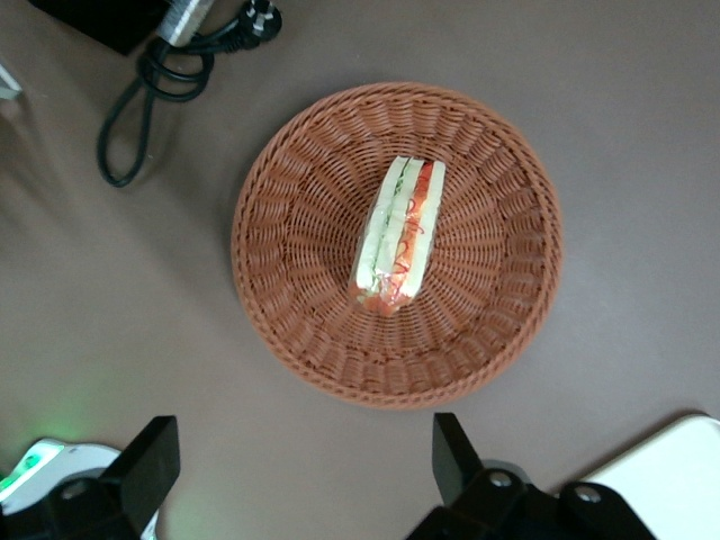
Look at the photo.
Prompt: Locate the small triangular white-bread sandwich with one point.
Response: (398, 234)

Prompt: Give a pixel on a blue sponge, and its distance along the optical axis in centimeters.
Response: I can't tell, because I don't see any blue sponge.

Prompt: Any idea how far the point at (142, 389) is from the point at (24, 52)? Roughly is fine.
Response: About 36 cm.

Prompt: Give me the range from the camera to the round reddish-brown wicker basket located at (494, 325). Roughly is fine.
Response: Roughly 42 cm from the viewpoint.

